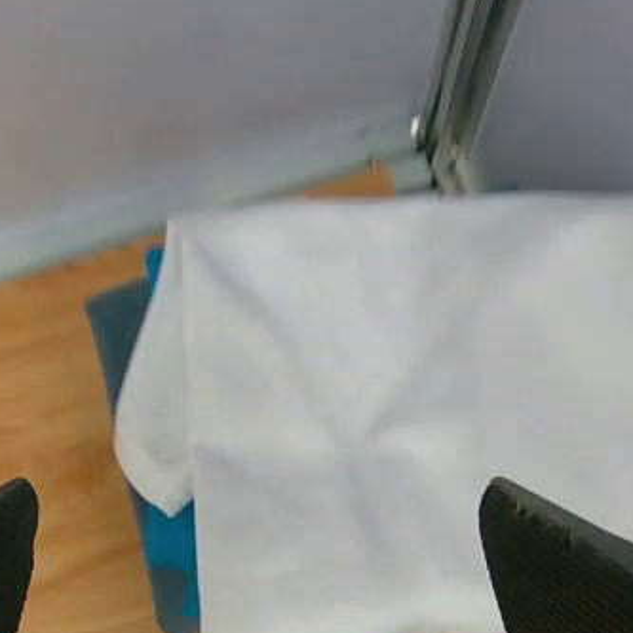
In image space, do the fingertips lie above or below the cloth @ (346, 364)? The fingertips appear below the cloth @ (346, 364) in the image.
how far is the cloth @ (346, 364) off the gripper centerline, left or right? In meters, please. 0.039 meters right to line up with the cloth @ (346, 364).
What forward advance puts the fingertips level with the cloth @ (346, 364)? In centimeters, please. The cloth @ (346, 364): 15.6 centimeters.
